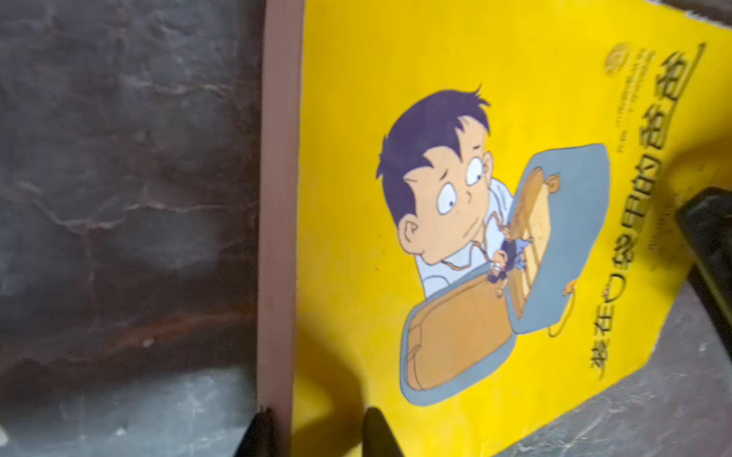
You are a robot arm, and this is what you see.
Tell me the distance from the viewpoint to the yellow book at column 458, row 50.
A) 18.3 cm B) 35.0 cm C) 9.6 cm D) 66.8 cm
C

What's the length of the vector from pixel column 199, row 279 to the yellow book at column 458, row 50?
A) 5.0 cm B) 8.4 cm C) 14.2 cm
B

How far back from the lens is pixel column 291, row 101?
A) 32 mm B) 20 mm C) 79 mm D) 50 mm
C

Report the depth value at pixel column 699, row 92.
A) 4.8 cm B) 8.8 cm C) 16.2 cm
C

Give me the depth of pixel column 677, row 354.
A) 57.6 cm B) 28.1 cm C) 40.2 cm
B

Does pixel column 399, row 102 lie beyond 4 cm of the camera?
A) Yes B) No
A

